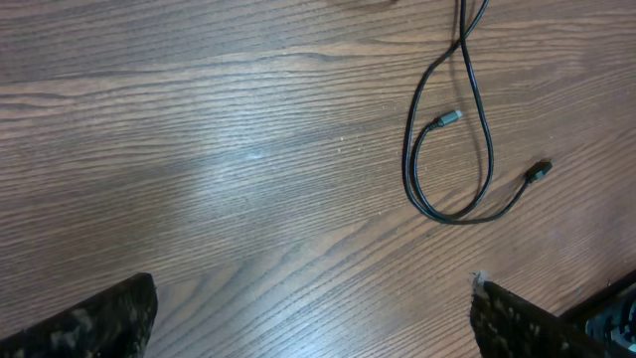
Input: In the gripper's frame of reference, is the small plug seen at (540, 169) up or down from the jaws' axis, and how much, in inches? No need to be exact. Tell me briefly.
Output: Go 3 inches down.
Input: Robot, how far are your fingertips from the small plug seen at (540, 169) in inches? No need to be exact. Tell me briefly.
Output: Looks like 15 inches.
